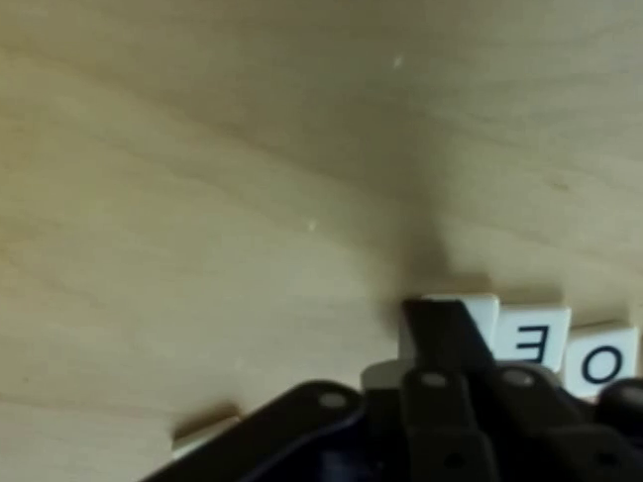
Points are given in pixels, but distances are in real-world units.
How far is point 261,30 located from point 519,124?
0.194 feet

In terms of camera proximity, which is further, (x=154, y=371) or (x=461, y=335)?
(x=154, y=371)

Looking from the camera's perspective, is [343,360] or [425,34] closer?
[425,34]

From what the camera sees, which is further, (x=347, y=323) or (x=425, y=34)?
(x=347, y=323)

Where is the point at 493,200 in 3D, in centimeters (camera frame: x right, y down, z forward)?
(3.9, -0.9, 16.5)

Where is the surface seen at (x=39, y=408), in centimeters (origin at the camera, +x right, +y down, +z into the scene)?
(-6.7, 4.0, 17.1)

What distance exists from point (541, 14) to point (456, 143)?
3.1cm

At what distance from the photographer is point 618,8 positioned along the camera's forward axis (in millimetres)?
152

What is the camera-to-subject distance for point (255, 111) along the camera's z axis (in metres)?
0.149

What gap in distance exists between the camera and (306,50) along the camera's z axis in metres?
0.146

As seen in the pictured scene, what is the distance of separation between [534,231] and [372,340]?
46 millimetres

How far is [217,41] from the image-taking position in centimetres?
14.3

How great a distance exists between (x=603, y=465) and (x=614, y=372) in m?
0.097

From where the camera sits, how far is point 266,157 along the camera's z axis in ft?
0.504

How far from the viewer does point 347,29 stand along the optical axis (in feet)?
0.477

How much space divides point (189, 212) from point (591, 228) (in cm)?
9.3

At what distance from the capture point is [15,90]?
14.1cm

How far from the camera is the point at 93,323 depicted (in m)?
0.164

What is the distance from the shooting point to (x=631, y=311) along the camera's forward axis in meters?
0.184

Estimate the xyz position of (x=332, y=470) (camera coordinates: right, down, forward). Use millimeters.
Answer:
(2, 38, 118)

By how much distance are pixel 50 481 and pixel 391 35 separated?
13.5 centimetres
